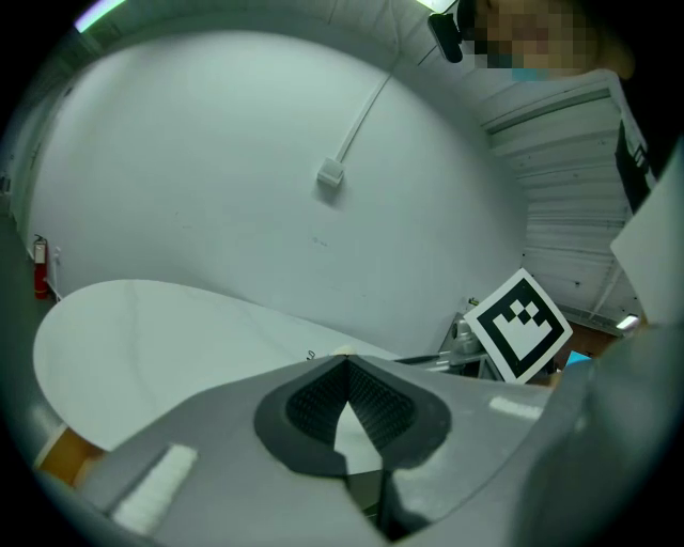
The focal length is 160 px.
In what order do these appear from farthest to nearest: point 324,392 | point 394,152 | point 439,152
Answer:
1. point 439,152
2. point 394,152
3. point 324,392

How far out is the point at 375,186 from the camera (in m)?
0.621

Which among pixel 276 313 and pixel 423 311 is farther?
pixel 423 311

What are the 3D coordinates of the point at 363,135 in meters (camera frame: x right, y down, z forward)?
(0.088, -0.603, 0.566)

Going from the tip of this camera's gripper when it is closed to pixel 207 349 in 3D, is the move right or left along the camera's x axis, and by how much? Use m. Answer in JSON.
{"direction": "left", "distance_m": 0.283}

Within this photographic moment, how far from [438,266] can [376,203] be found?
18.50 inches

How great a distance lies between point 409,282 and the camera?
29.23 inches

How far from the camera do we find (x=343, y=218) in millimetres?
608

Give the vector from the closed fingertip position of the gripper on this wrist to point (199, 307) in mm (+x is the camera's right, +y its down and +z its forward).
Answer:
(-419, 40, 257)

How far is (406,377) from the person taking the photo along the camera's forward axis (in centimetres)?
7.1

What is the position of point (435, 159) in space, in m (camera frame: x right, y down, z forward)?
(0.489, -0.611, 0.682)

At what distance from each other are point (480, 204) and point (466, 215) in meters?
0.202

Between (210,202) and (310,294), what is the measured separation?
51.7 cm

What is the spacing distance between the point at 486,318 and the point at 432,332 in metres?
0.931

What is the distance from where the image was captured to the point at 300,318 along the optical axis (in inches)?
24.35

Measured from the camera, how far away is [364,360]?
95 mm

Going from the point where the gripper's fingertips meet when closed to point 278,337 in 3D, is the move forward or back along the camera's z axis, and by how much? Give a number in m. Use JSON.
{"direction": "forward", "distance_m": 0.319}

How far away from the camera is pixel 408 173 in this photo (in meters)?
0.652

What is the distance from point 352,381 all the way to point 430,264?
80.7 centimetres

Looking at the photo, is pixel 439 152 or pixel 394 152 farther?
pixel 439 152

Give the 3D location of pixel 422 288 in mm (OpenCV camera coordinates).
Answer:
(404, 74, 773)

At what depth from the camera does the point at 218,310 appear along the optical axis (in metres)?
0.404

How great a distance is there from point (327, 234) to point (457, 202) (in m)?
0.776

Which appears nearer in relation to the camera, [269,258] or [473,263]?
[269,258]

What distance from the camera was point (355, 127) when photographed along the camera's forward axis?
548mm

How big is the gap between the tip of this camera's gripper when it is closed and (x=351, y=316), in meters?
0.589

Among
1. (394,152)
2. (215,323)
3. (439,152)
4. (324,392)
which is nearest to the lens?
(324,392)
